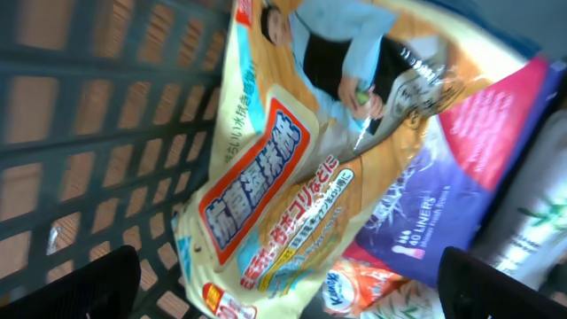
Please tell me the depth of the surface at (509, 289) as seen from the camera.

It's about 6.6cm away.

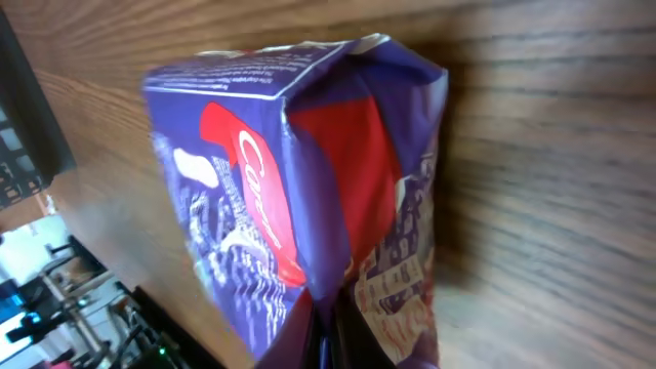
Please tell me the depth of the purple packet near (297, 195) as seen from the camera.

It's about 7.8cm away.

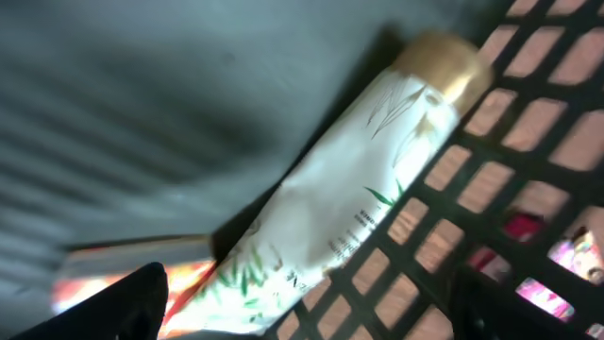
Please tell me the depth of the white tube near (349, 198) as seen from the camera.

It's about 15.9cm away.

